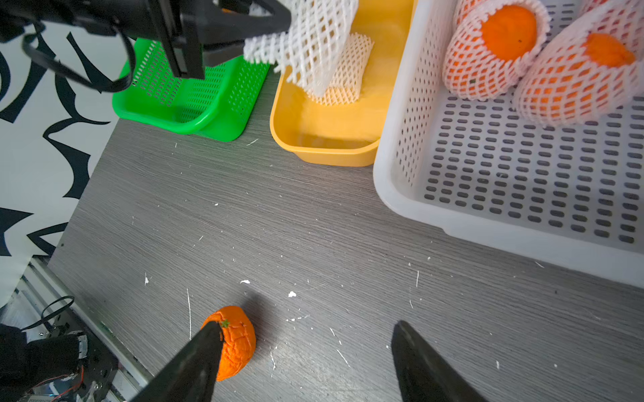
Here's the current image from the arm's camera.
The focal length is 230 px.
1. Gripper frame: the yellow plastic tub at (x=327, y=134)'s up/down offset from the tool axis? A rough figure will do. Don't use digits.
one inch up
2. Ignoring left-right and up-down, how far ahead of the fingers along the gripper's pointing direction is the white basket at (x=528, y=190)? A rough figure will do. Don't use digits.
six inches
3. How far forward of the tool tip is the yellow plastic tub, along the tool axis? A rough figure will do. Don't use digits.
eleven inches
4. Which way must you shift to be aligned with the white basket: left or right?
right
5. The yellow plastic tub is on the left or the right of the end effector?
right
